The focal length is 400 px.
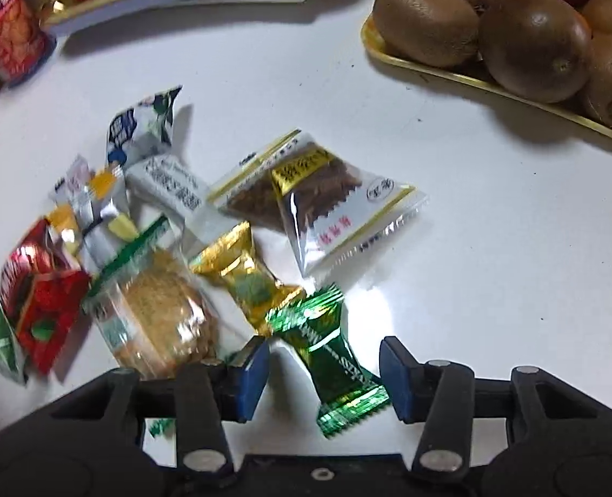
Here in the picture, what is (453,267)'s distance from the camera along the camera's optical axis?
17.6cm

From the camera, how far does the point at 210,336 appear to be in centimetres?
17.0

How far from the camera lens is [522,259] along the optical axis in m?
0.170

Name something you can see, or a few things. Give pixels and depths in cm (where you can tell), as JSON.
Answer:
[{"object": "dried-fruit packet", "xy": [337, 211], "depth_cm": 16.5}, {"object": "clear-wrapped round cake", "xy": [158, 319]}, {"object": "green foil candy", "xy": [334, 352], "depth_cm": 16.0}]

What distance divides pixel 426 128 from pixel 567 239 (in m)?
0.095

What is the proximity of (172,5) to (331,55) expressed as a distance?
0.175 metres

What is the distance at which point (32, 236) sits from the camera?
19.9cm

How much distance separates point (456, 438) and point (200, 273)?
0.144 metres

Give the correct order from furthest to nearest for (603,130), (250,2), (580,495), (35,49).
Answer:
(35,49)
(250,2)
(603,130)
(580,495)

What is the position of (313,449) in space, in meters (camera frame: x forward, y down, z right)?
(0.159, 0.086, 0.003)

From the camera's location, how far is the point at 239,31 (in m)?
0.265

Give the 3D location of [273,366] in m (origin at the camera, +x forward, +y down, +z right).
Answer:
(0.175, 0.053, -0.015)

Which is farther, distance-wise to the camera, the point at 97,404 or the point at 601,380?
the point at 601,380

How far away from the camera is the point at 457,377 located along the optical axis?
85 millimetres

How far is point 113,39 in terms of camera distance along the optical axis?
0.993 feet

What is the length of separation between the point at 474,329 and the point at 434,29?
0.494ft

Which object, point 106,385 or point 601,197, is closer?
point 106,385

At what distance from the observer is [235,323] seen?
0.608ft
